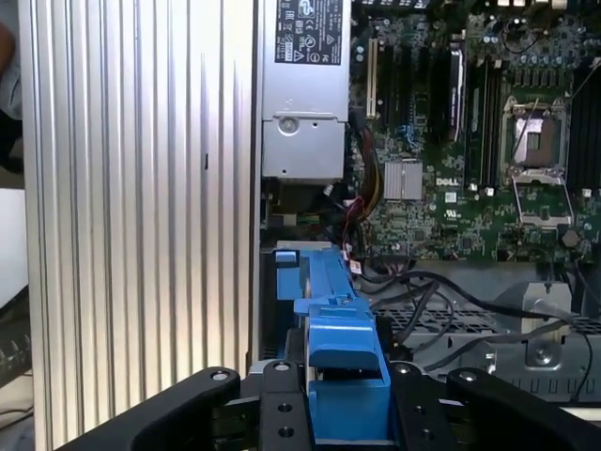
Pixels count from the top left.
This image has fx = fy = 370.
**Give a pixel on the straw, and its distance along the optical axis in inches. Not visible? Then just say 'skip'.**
skip

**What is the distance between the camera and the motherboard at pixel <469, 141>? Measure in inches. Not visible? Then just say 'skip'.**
17.3 inches

